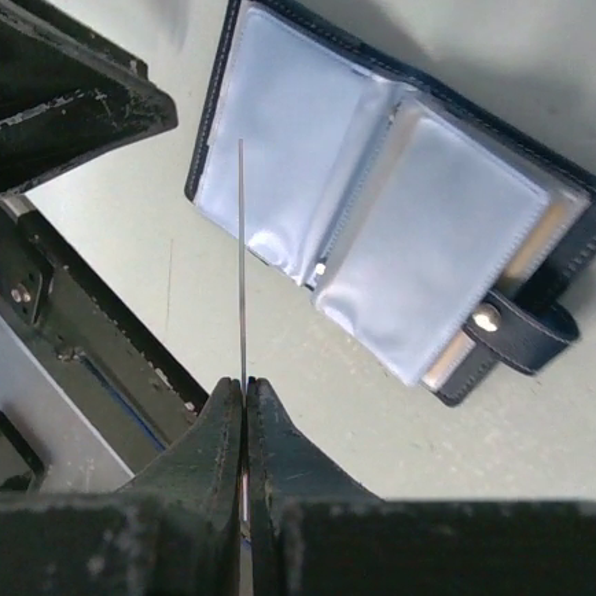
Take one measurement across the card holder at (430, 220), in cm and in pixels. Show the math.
Physical size ≈ 16.4 cm
Edges: (206, 99), (576, 326)
Apparent size = sqrt((576 - 206)^2 + (326 - 99)^2) = 434 px
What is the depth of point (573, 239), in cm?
18.1
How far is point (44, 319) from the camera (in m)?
0.435
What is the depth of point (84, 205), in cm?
34.9
